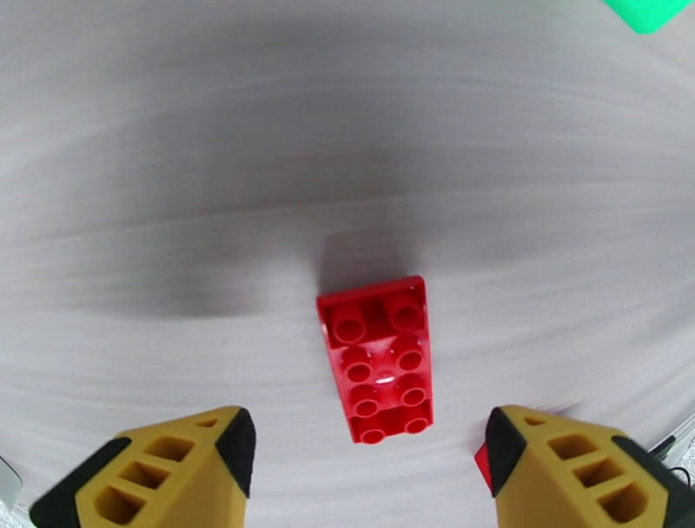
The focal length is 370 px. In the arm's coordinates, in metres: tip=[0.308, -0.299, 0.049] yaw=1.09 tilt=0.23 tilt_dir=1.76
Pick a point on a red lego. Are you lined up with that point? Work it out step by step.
Red lego: at (374, 326)
Where the gripper would land: (354, 392)
Offset right in the image ~ 0.006 m
Offset up in the image ~ 0.023 m
Image right, in the arm's axes = (cos(yaw), sin(yaw)) = (cos(1.09), sin(1.09)) = (0.462, 0.887)
Image up, in the arm's axes = (-sin(yaw), cos(yaw)) = (-0.887, 0.462)
Move = offset right * image right + offset up * image up = 0.006 * (0.462, 0.887) + 0.023 * (-0.887, 0.462) = (-0.018, 0.016) m
Target = tip + move = (0.308, -0.299) + (-0.018, 0.016) = (0.290, -0.283) m
Distance to move = sqrt((-0.018)**2 + 0.016**2) = 0.024 m
Lined up (within 0.02 m)? 0.024 >= 0.02, so no
